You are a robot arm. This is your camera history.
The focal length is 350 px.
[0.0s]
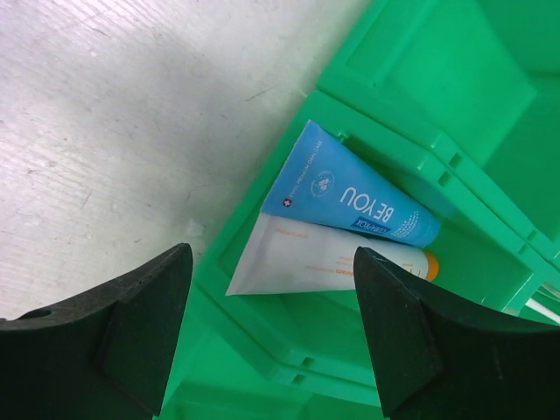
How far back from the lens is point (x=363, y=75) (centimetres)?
That's 17.1 cm.

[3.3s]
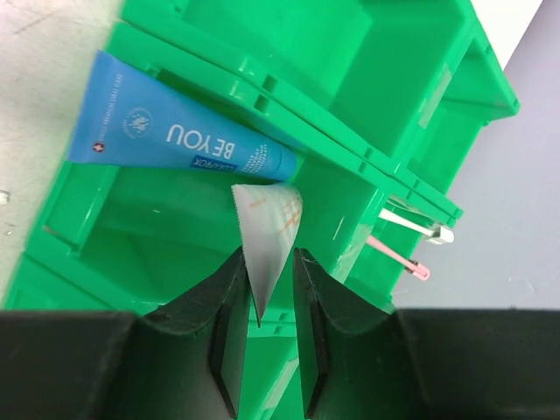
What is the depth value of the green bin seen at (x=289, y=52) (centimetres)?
I'd say 24.0 cm.

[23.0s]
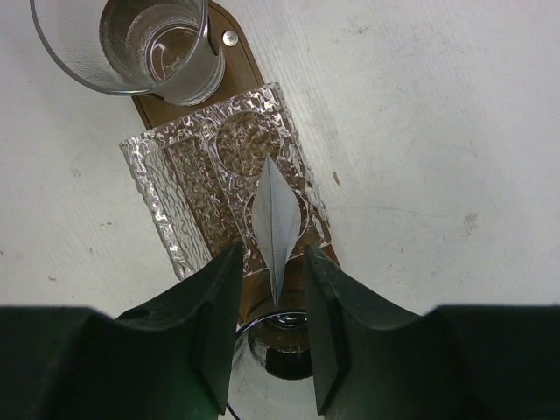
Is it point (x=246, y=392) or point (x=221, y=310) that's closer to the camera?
Pretty sure it's point (x=221, y=310).

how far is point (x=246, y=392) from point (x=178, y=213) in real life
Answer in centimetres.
Estimated: 11.6 cm.

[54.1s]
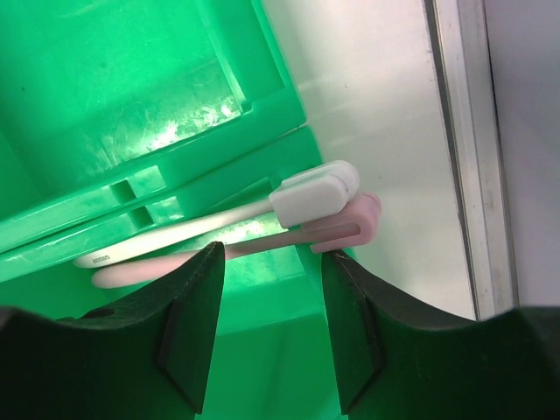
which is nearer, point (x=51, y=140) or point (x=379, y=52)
That would be point (x=379, y=52).

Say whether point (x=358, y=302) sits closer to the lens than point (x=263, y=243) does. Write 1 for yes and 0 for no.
1

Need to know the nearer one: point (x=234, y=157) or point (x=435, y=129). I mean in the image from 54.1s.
Point (x=234, y=157) is nearer.

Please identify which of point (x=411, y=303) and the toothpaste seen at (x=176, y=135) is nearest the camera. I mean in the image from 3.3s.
The nearer one is the toothpaste seen at (x=176, y=135).

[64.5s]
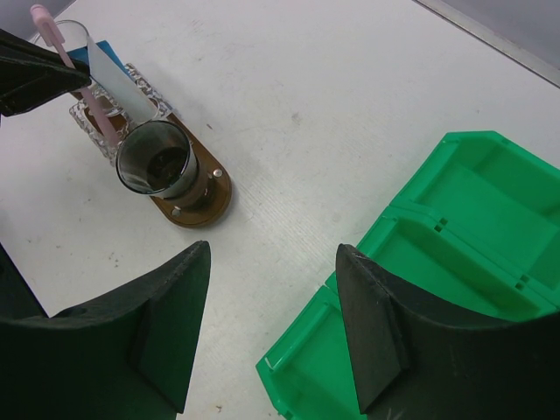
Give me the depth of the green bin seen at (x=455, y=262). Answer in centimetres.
37.2 cm.

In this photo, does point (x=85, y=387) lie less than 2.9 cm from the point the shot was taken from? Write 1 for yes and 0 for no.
0

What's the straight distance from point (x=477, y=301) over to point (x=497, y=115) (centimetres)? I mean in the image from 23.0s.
They're about 17.1 cm apart.

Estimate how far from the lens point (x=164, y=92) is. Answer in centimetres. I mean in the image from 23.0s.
Looks like 19.8 cm.

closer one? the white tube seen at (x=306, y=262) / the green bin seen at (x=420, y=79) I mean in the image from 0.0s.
The closer one is the white tube.

